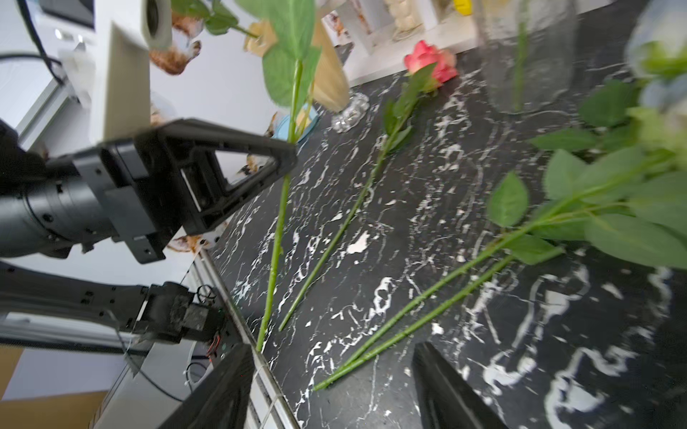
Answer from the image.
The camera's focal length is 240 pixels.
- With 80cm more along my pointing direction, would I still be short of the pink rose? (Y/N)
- N
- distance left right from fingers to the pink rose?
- 14.2cm to the right
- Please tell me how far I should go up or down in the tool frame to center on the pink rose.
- 13.2cm up
